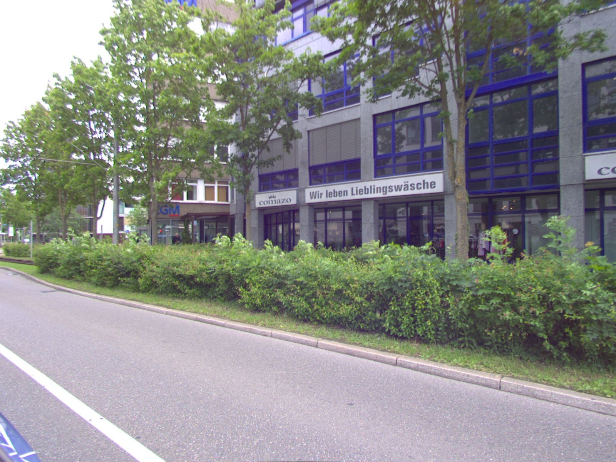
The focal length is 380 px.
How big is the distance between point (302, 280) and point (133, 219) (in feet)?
201

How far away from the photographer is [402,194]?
1582 cm

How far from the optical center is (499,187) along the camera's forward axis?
1421cm

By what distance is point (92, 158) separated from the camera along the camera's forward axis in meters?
27.8

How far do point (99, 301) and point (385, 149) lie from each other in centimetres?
1374

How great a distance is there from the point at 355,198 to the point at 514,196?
255 inches

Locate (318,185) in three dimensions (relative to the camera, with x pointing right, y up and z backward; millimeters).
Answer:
(548, 2170, -19023)

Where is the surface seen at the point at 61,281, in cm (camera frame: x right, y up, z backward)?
(-908, -181, -1399)

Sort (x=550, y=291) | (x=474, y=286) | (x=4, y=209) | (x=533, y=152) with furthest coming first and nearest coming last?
1. (x=4, y=209)
2. (x=533, y=152)
3. (x=474, y=286)
4. (x=550, y=291)

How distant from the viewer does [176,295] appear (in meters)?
9.12

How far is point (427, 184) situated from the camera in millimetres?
15204

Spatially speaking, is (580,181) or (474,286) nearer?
(474,286)

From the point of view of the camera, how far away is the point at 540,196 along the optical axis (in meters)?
15.6

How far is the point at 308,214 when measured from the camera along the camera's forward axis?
1937cm

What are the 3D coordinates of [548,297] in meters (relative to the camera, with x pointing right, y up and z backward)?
(2.63, -0.70, -4.26)

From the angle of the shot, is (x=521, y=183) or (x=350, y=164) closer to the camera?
(x=521, y=183)

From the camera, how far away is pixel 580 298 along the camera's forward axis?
160 inches

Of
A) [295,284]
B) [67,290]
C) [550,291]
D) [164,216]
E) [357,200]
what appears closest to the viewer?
[550,291]

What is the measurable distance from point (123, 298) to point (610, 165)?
14.3 metres

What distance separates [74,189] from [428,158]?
26.0 m

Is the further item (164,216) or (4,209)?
(4,209)

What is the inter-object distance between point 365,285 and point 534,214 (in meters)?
12.8

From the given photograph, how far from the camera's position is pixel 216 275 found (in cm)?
837
